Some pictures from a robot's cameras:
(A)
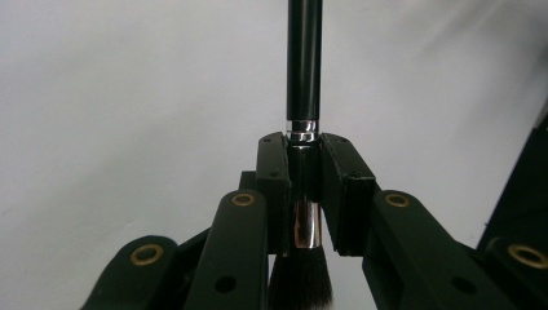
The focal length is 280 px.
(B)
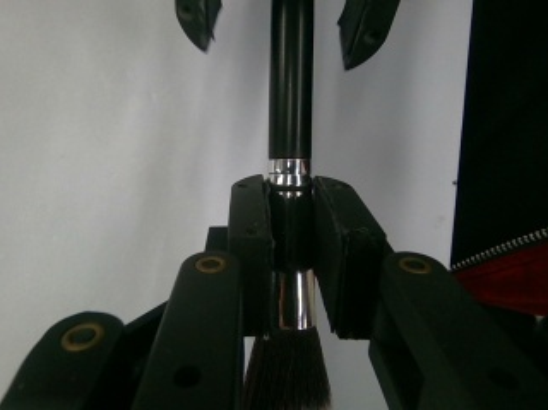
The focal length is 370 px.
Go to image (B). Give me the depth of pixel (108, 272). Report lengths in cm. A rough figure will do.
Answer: Pixel (108, 272) sits about 16 cm away.
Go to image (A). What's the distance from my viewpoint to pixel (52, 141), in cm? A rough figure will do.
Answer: Pixel (52, 141) sits about 16 cm away.
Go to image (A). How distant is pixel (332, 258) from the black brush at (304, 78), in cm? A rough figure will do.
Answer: Somewhere around 14 cm.
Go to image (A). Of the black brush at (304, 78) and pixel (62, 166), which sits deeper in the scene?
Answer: Pixel (62, 166) is further away.
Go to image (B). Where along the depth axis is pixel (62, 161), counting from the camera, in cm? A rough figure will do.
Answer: Approximately 16 cm.
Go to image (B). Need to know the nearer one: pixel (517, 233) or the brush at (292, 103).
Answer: The brush at (292, 103), I think.
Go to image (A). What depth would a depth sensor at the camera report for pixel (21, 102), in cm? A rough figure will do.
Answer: Roughly 16 cm from the viewpoint.
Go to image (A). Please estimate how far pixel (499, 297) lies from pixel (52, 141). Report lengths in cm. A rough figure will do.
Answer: About 21 cm.
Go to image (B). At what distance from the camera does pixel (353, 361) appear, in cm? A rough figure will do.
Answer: Roughly 17 cm from the viewpoint.
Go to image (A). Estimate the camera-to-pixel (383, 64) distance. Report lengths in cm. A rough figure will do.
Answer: About 24 cm.
